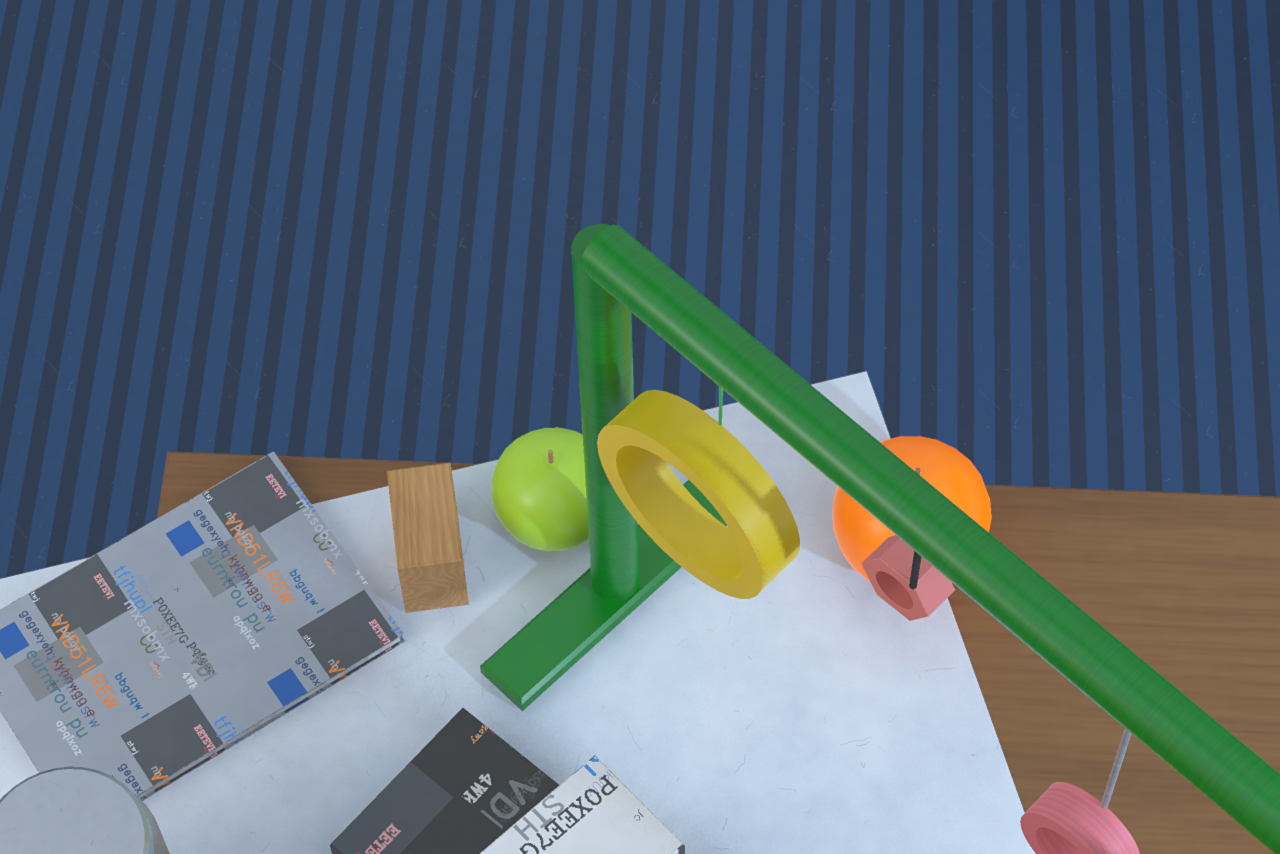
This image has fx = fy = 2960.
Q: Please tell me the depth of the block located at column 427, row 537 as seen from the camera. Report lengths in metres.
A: 1.46
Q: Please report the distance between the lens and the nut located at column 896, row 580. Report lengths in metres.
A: 1.24
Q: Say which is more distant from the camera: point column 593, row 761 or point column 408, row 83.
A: point column 408, row 83
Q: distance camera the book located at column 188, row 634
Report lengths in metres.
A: 1.48
